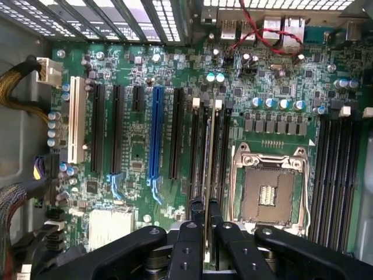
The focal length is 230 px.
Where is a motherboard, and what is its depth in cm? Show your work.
Position in the image: (134, 152)
Endpoints: (49, 138), (366, 140)
Apparent span = sqrt((366 - 49)^2 + (140 - 138)^2) = 317 px
True span ≈ 31.8 cm
Depth = focal length * true span / apparent span = 230 * 31.8 / 317 = 23.1 cm
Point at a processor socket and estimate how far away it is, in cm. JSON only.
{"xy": [267, 192], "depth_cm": 22.9}
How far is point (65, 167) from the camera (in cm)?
23.6
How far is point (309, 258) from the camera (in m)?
0.08
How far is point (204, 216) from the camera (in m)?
0.13
